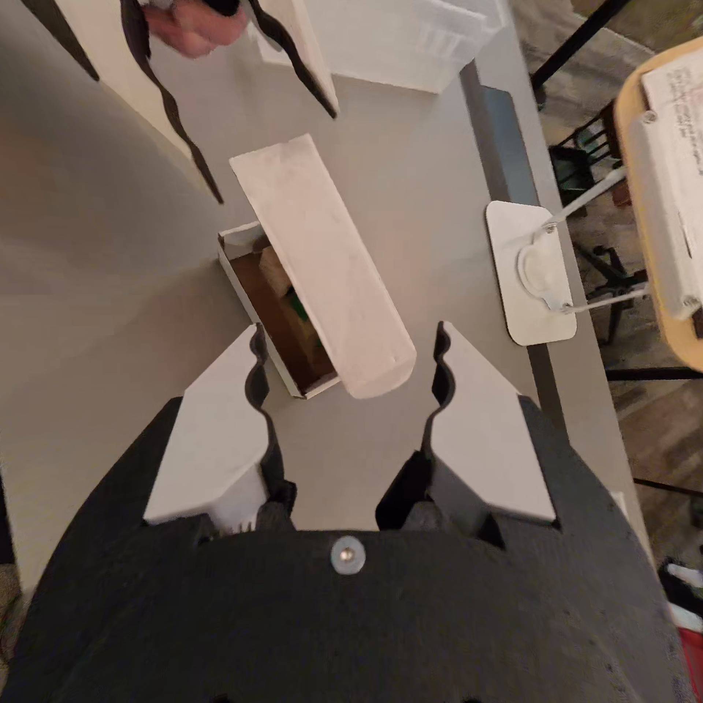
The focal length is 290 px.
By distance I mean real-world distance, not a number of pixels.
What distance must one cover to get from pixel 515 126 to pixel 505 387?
24.36 inches

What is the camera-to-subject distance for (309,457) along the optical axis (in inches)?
11.66

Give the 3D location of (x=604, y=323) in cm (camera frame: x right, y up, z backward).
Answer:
(163.0, 17.8, -190.2)

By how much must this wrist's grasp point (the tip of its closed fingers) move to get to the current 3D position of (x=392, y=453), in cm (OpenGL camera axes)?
(4.6, -13.1, -18.1)

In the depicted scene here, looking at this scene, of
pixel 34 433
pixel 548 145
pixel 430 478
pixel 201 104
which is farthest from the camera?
pixel 548 145

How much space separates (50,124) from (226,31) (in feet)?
0.612

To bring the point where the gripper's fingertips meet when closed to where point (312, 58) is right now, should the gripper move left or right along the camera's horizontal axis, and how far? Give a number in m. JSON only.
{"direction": "left", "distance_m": 0.019}

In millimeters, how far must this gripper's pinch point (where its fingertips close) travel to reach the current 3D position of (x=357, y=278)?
40

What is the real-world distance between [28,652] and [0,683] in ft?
1.702

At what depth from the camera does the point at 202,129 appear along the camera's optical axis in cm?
29.5

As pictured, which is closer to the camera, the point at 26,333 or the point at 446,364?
the point at 446,364

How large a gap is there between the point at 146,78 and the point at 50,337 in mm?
202

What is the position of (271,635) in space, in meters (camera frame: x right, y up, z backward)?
(-0.011, -0.040, -0.041)

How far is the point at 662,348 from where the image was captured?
7.098 ft

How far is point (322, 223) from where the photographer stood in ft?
0.578

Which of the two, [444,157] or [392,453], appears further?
[444,157]

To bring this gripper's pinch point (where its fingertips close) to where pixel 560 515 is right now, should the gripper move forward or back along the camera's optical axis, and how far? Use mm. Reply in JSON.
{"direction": "back", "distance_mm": 93}

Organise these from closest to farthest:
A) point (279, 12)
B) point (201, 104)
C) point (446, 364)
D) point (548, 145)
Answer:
point (446, 364) → point (279, 12) → point (201, 104) → point (548, 145)

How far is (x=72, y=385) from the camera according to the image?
0.753 feet

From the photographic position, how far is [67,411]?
0.227 meters

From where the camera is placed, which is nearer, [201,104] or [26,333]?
[26,333]

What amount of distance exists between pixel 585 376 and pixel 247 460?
598 mm

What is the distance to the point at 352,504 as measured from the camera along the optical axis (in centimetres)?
30.8

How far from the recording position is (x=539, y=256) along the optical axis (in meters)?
0.467

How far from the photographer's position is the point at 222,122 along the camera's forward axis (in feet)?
0.996

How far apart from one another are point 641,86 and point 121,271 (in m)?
0.557

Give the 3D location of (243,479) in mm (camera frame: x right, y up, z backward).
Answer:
(-24, -28, -65)
